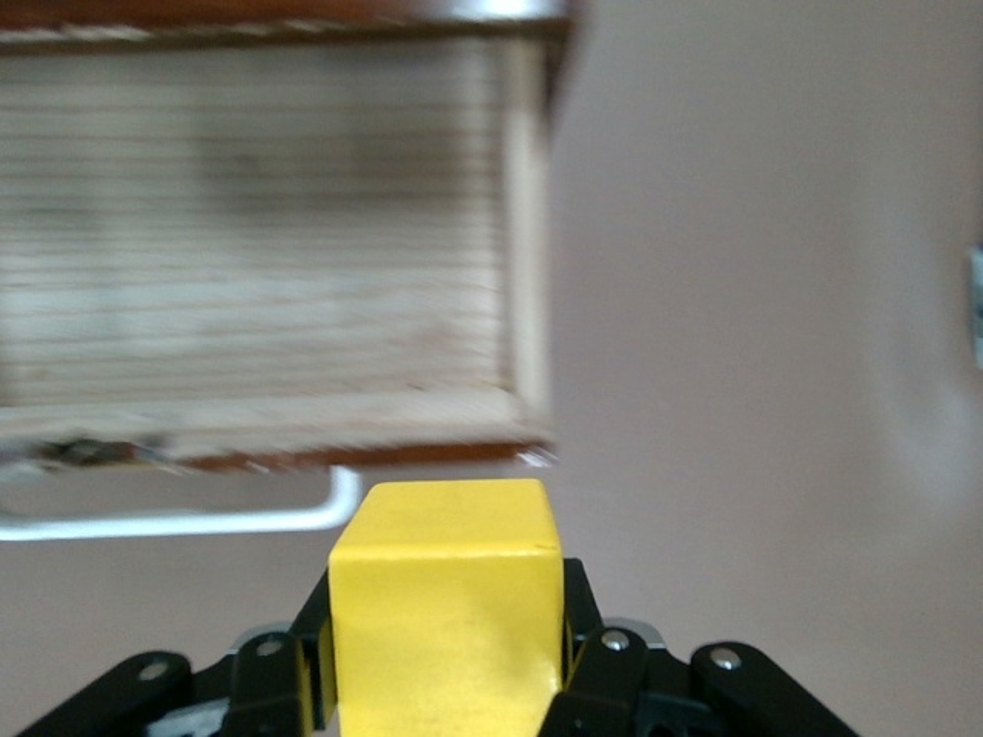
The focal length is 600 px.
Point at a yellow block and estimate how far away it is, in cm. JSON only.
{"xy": [446, 568], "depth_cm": 12.7}
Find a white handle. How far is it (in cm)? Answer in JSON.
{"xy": [19, 528], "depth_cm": 24.9}
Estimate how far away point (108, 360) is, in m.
0.28
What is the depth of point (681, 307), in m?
0.40
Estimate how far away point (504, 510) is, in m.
0.15
